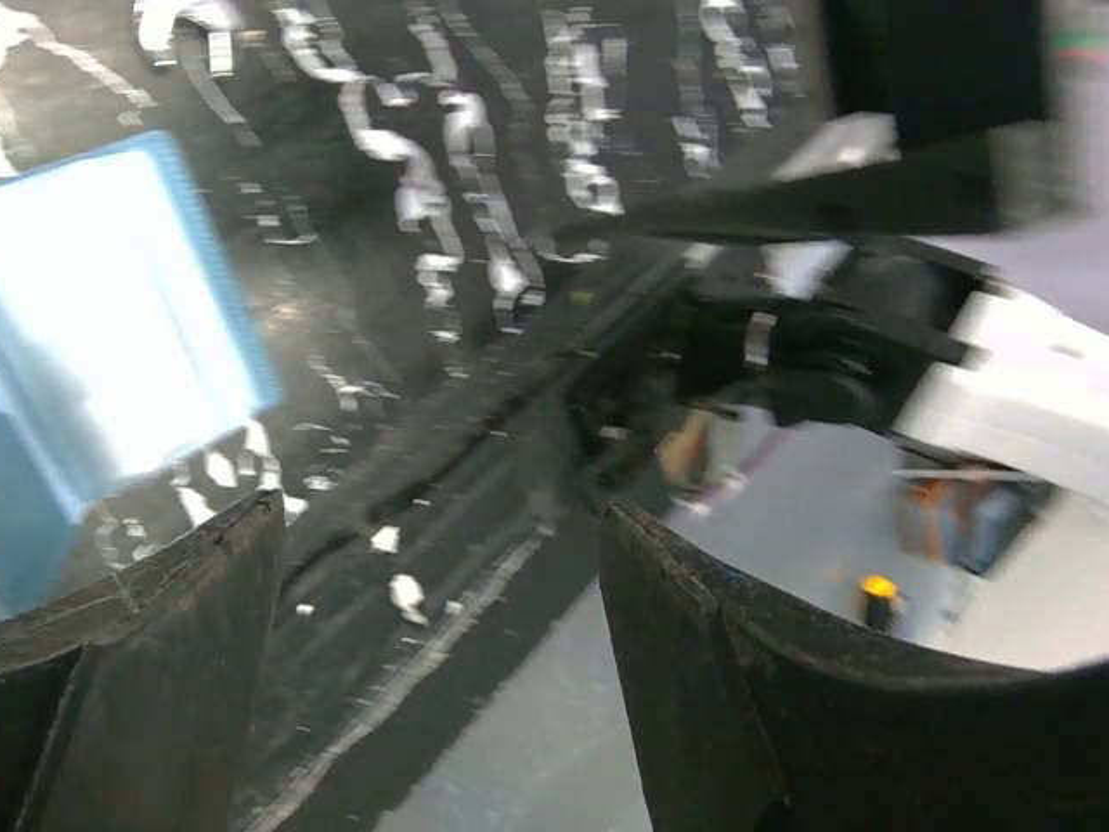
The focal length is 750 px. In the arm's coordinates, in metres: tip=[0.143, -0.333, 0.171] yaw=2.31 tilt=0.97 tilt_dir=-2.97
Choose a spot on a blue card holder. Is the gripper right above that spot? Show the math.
Blue card holder: pixel (11, 319)
Spot straight below the gripper: (196, 440)
Gap right in the picture ≈ -0.053 m
Gap up in the picture ≈ 0.039 m
Picture right, in the arm's axes = (cos(yaw), sin(yaw)) = (cos(2.31), sin(2.31)) = (-0.674, 0.739)
Picture up, in the arm's axes = (-sin(yaw), cos(yaw)) = (-0.739, -0.674)
Move = gap right × picture right + gap up × picture up = -0.053 × (-0.674, 0.739) + 0.039 × (-0.739, -0.674) = (0.007, -0.065) m
Goal = tip + move = (0.143, -0.333) + (0.007, -0.065) = (0.150, -0.398) m
Distance to move = √(0.007² + (-0.065)²) = 0.065 m
Lined up (within 0.02 m)? 0.065 ≥ 0.02, so no
